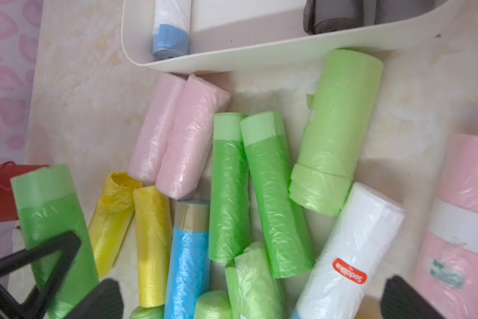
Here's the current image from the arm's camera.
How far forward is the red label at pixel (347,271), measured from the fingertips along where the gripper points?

About 4.1in

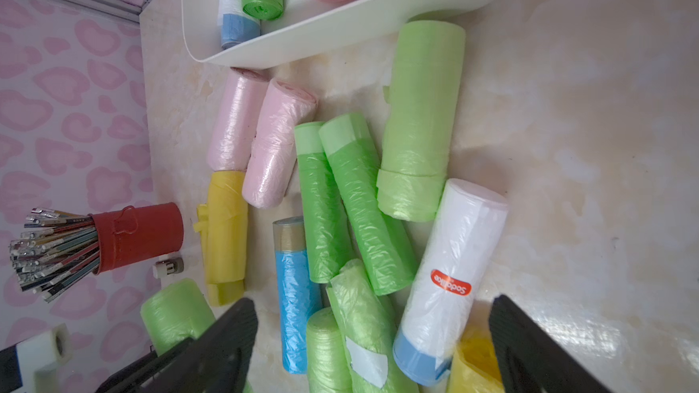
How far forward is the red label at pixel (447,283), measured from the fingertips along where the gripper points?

About 2.8in

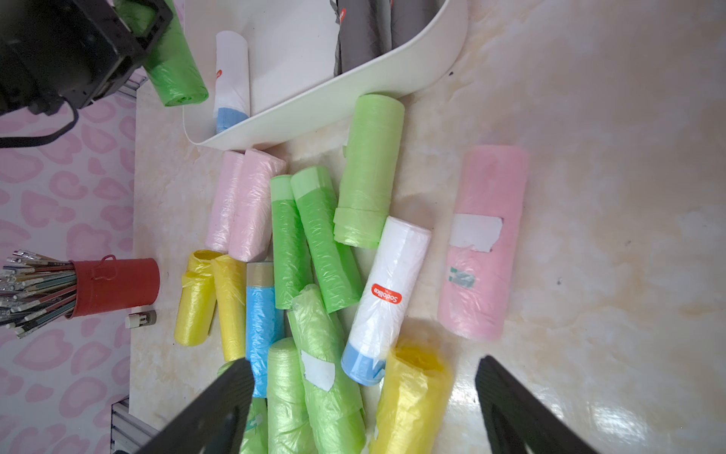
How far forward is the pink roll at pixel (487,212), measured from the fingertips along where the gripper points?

About 4.1in

